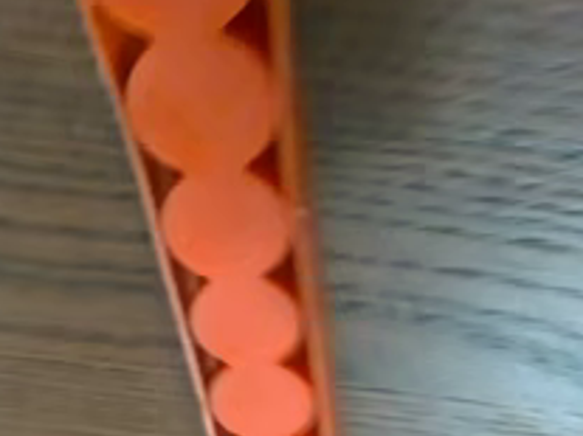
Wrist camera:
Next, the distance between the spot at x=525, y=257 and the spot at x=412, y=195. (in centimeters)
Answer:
Around 1.8 cm.
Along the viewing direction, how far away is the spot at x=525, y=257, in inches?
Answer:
Estimated at 4.8 in.
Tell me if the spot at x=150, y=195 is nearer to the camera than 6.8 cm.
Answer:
no
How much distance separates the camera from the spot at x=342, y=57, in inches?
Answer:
Somewhere near 4.3 in.
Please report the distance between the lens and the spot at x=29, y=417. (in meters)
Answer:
That's 0.144 m.
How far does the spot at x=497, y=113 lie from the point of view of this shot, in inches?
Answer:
Estimated at 4.4 in.
